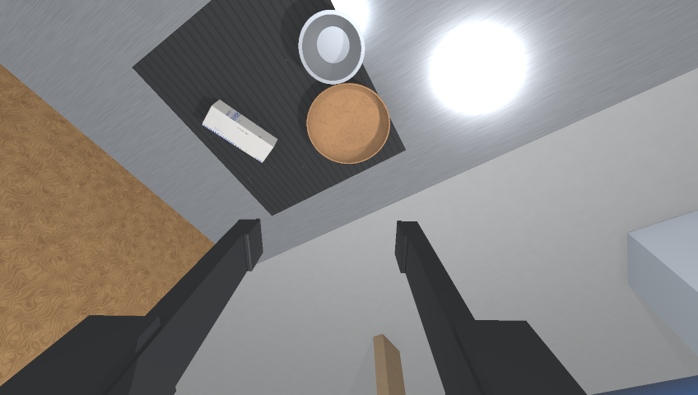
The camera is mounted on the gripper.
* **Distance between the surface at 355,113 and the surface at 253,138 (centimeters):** 16.3 cm
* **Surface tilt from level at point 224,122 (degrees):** 0 deg
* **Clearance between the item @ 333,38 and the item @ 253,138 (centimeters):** 12.8 cm
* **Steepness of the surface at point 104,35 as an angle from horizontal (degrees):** 0 deg
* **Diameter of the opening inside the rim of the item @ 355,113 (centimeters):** 12.3 cm
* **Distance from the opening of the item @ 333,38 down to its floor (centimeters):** 3.8 cm
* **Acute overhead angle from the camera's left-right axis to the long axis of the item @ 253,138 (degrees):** 39 deg
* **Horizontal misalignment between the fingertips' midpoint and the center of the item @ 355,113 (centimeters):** 5.9 cm
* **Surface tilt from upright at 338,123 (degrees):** 90 deg
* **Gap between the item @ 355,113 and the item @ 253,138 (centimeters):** 5.8 cm
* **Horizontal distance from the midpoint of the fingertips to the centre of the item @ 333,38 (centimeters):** 5.1 cm
